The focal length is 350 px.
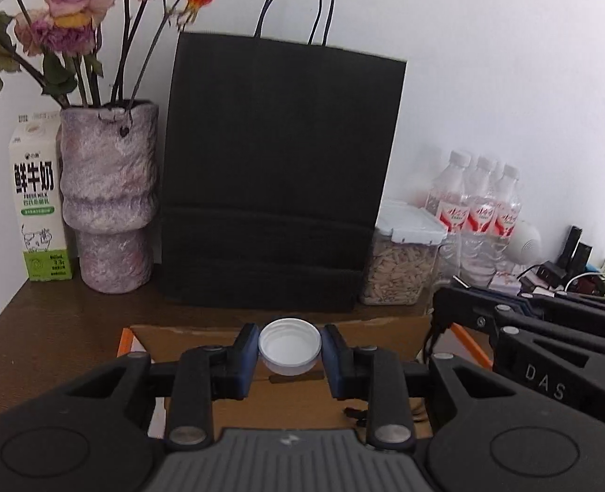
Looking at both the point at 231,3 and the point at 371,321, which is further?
the point at 231,3

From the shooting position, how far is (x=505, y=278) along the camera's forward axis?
1.639ft

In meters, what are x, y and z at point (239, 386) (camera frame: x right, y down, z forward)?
(-0.019, 0.042, 0.098)

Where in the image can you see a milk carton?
[39, 195]

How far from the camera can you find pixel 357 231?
1.410 ft

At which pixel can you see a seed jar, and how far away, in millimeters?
(404,261), 467 millimeters

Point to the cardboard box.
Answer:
(200, 338)

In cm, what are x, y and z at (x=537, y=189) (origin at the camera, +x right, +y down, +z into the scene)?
(47.2, -11.4, 58.2)

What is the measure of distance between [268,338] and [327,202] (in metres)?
0.28

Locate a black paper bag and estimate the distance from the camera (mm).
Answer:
(280, 177), 394 mm

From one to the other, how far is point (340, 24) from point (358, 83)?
144mm

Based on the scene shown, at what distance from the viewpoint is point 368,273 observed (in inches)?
18.71

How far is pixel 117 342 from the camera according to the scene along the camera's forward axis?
0.35 metres

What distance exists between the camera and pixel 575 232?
633mm

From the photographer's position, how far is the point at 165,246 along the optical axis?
1.333ft

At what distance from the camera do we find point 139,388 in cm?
7.8

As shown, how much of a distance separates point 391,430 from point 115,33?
517 mm

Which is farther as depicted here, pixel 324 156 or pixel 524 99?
pixel 524 99

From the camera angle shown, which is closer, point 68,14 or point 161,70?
point 68,14

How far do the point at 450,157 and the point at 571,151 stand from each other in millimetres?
346

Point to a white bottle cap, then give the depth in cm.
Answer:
(290, 345), 14.4 cm

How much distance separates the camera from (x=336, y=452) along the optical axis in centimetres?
5.5
